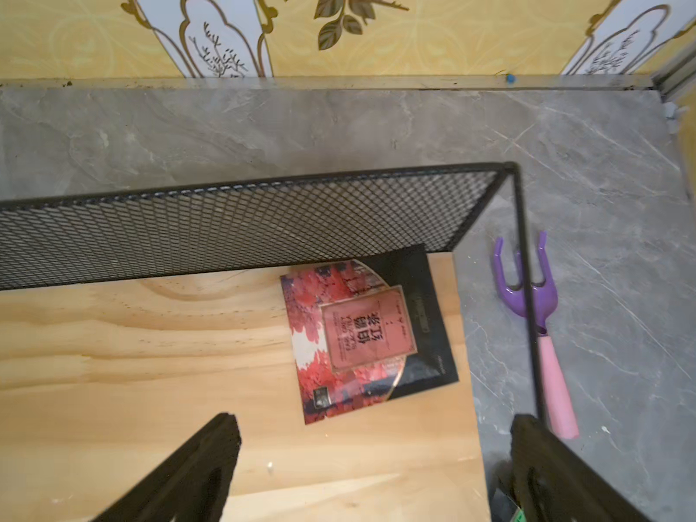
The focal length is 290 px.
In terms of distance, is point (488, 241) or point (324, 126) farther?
point (324, 126)

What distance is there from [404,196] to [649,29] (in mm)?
514

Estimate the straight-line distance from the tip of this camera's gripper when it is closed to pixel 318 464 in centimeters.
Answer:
8.9

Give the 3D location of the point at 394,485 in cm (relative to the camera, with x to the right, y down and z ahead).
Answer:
(2.6, 11.5, 16.0)

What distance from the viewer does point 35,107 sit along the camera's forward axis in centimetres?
40.6

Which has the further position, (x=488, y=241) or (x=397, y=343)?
(x=488, y=241)

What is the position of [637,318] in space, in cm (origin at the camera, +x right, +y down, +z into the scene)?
(36.4, 6.7, 34.2)

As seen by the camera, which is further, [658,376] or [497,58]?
[497,58]

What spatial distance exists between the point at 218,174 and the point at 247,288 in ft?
0.840

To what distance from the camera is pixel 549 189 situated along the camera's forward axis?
37.7 cm

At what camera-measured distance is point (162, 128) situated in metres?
0.403

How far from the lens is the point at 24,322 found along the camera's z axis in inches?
7.15

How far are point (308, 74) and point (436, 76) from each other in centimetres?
18.5

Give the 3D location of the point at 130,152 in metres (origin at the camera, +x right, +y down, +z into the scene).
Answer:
(-0.274, -0.128, 0.394)

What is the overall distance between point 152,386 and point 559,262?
1.397 ft

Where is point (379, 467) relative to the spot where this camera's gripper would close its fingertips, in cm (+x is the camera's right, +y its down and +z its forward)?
(1.0, 5.6, 6.7)

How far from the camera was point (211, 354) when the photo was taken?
6.97 inches

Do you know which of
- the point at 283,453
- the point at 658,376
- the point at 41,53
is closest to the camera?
the point at 283,453

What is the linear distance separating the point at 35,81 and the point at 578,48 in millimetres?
729

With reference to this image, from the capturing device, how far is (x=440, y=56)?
39.9 cm

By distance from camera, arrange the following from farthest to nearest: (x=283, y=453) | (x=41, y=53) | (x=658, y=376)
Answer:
(x=41, y=53)
(x=658, y=376)
(x=283, y=453)

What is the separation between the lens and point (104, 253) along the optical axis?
15.9 cm

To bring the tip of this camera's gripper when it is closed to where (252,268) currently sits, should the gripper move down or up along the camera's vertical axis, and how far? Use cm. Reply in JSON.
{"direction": "up", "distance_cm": 4.7}

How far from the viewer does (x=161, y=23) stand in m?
0.359

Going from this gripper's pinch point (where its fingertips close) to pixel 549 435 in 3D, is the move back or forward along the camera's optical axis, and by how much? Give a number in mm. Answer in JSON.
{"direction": "back", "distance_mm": 28}

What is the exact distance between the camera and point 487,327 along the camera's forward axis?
0.340 m

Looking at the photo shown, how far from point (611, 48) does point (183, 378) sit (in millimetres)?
614
